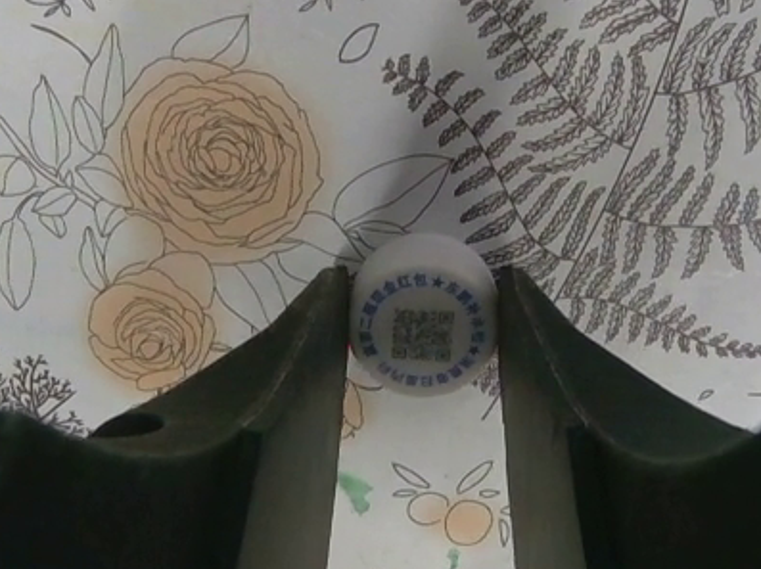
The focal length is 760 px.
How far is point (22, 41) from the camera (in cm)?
13.8
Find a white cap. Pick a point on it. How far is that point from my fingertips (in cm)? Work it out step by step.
Where the fingertips would meet: at (425, 285), depth ≈ 14.9 cm
White cap: at (424, 299), depth ≈ 13.3 cm
Forward = object depth − fingertip depth = 13.3 − 14.9 = -1.6 cm
Right of the fingertips ≈ 0.0 cm
Down from the fingertips ≈ 0.0 cm
Straight-line distance = √(forward² + right² + down²) = √((-1.6)² + 0.0² + 0.0²) = 1.6 cm
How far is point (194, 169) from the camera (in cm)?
14.6
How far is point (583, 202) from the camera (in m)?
0.147
